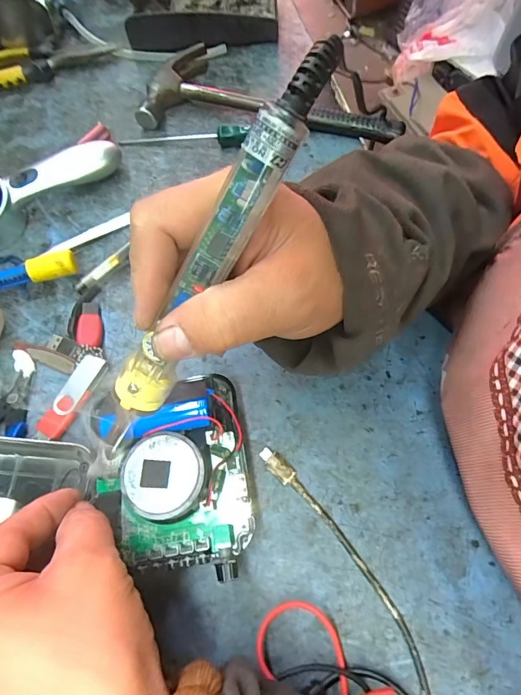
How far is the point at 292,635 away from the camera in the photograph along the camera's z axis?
0.239 m

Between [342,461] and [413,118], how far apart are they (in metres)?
1.279

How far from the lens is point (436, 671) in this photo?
229 millimetres

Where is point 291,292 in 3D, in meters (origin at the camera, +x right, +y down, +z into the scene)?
(0.013, -0.023, 0.173)

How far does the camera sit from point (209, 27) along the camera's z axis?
435mm

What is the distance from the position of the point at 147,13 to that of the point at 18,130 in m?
0.183

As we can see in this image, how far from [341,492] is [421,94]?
52.71 inches

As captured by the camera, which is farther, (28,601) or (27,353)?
(27,353)

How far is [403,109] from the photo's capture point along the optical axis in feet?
4.148

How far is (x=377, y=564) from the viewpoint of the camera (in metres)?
0.251

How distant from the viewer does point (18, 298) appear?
1.110 ft

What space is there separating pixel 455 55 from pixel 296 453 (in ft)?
4.710

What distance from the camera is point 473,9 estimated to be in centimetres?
123.3

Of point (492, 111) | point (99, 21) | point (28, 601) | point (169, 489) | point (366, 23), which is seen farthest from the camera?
point (366, 23)

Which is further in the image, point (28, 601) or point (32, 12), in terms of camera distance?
point (32, 12)

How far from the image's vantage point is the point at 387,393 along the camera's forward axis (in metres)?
0.291

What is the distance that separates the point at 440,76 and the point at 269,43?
1089 mm

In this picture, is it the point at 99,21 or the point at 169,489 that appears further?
the point at 99,21

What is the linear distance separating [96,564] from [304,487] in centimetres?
13.5

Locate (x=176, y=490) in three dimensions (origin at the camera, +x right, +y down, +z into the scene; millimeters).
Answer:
(-48, 81, 236)

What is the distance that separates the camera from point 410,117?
4.057 feet

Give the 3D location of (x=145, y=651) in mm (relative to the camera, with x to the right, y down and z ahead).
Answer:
(-45, 120, 164)

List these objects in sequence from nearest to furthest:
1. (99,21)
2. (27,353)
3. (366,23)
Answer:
(27,353) → (99,21) → (366,23)
